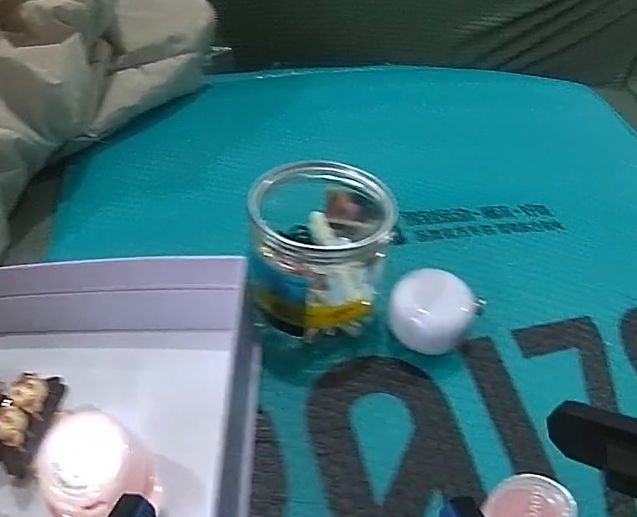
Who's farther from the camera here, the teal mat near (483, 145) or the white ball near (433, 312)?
The teal mat.
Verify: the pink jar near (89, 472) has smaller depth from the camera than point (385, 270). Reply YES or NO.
YES
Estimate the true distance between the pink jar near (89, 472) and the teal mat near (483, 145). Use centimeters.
It comes to 43.5 cm.
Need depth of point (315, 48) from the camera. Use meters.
About 0.605 m from the camera.
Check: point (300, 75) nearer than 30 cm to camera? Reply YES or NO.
NO
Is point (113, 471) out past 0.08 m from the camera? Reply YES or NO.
YES
